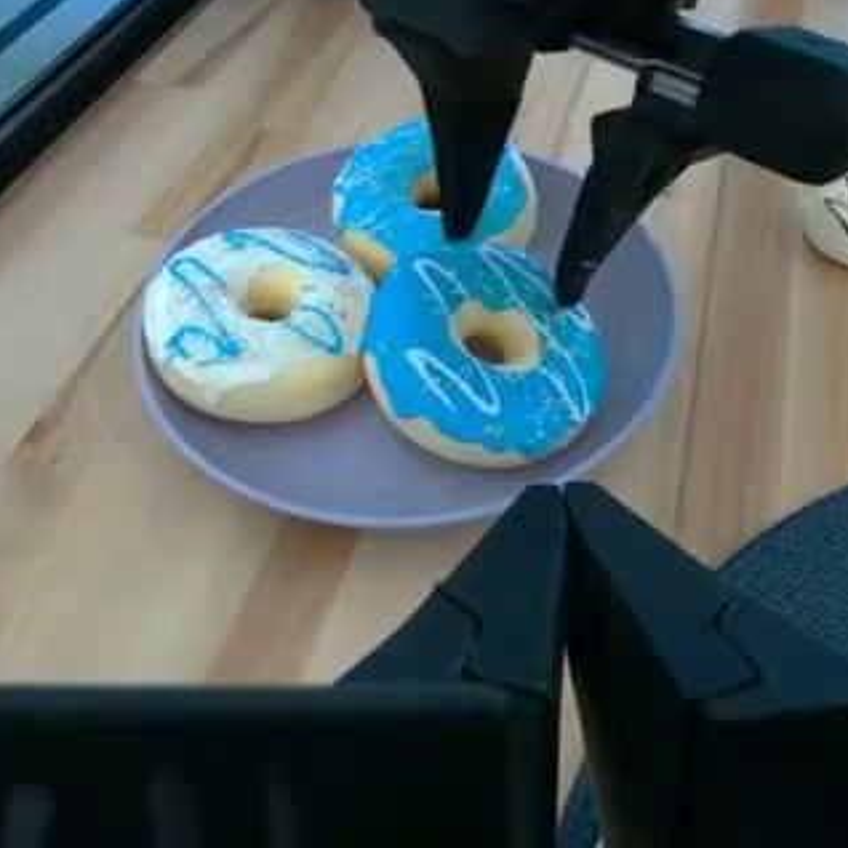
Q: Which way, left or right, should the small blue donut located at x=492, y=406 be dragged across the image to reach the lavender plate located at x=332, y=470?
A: left
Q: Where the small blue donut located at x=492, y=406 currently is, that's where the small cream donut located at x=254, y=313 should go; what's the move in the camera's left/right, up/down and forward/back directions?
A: right: 83 mm, down: 32 mm, back: 34 mm
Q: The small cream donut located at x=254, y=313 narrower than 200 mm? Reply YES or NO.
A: YES
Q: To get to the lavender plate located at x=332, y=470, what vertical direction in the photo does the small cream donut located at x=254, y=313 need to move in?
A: down
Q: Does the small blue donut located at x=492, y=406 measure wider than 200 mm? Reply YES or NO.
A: NO
